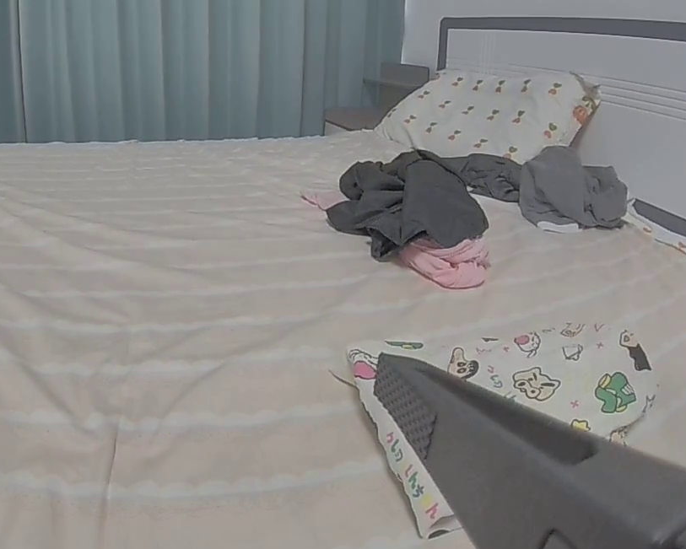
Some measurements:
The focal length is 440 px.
range to the spot at pixel (x=519, y=365) = 20.2 inches
additional distance the spot at pixel (x=315, y=189) beyond the spot at pixel (x=364, y=336) = 18.2 inches
farther from camera (the spot at pixel (x=460, y=224) vs the spot at pixel (x=308, y=535)) = The spot at pixel (x=460, y=224)
the spot at pixel (x=292, y=514)/the spot at pixel (x=543, y=59) closer to camera = The spot at pixel (x=292, y=514)
